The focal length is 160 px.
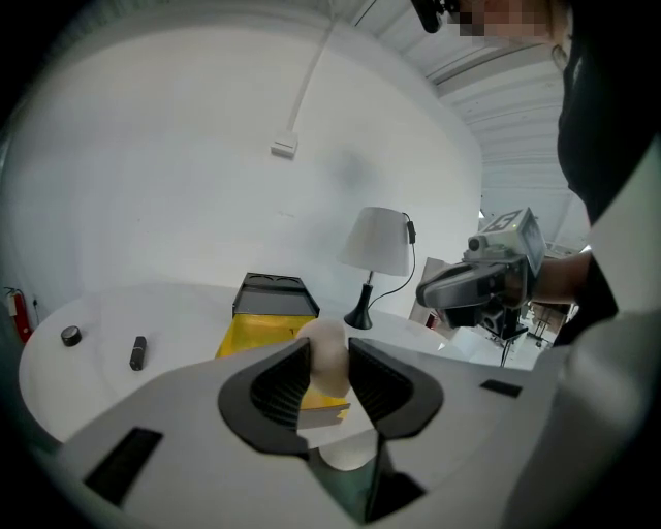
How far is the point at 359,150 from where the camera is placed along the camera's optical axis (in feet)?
2.073

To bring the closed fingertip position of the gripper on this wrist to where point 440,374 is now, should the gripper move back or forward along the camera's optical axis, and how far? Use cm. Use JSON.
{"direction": "back", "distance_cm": 6.0}

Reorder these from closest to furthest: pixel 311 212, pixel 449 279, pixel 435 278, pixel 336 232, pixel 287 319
pixel 449 279 → pixel 435 278 → pixel 287 319 → pixel 311 212 → pixel 336 232

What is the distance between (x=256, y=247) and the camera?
1.839 feet

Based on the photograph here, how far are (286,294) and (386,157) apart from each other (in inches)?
32.13

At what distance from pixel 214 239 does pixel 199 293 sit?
0.202 metres

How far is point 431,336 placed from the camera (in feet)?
1.577

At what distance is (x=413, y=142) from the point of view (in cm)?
74.2

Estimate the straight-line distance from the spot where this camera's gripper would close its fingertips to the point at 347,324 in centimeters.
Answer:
40.2

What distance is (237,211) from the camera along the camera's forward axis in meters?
0.507

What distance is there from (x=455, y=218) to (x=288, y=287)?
139.6cm

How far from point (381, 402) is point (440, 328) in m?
1.681

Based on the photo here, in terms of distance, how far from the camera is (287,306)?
0.399 m

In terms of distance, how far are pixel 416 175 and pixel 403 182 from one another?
0.144m

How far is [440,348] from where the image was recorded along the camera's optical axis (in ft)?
1.329

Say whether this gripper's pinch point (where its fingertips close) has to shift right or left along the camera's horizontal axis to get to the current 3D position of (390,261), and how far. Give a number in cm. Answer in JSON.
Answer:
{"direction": "right", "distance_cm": 15.0}

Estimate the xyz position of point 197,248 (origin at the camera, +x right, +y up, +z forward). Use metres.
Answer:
(-0.480, 0.055, 0.474)

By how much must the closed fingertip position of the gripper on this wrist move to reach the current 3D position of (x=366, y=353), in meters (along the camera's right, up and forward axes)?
(0.016, -0.004, -0.020)

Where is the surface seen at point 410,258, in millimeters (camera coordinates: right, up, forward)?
(511, 29, 899)

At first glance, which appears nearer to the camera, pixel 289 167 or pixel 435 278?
pixel 435 278

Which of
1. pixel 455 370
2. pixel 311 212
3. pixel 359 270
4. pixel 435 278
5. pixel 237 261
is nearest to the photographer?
pixel 455 370

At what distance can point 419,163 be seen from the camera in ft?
2.589

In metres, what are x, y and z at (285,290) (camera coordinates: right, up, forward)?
(-0.138, -0.089, 0.490)

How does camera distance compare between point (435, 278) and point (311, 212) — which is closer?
point (435, 278)

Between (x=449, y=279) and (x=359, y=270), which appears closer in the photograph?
(x=449, y=279)

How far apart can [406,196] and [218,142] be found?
93.4 cm

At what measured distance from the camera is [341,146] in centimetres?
59.6
